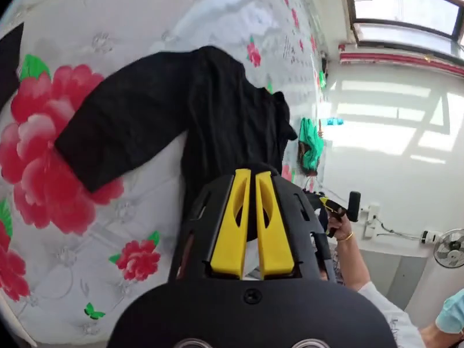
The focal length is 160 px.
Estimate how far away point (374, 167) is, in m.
1.434
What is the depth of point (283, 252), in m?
0.067
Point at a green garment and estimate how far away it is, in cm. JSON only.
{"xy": [309, 133], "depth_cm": 92.2}
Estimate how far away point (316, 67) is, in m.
1.376
